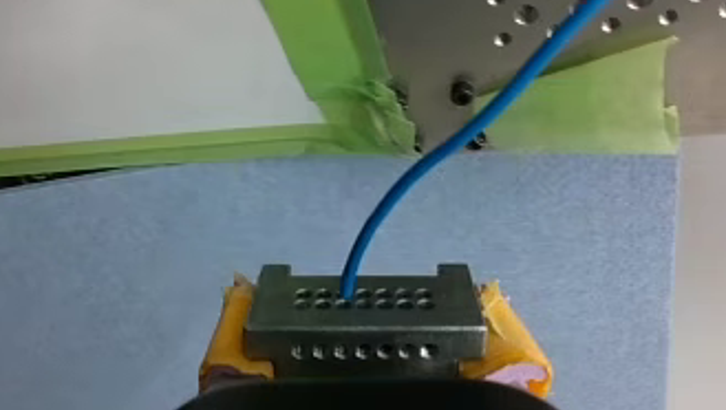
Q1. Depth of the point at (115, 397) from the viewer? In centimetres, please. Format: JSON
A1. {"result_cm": 54.6}

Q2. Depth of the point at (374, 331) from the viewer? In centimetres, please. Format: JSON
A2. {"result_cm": 11.0}

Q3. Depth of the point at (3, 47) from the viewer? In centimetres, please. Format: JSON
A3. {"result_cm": 33.5}

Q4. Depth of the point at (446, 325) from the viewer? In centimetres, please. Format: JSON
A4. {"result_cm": 11.0}

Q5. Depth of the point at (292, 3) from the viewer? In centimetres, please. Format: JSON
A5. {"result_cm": 27.6}

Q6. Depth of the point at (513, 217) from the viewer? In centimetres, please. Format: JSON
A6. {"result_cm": 40.5}

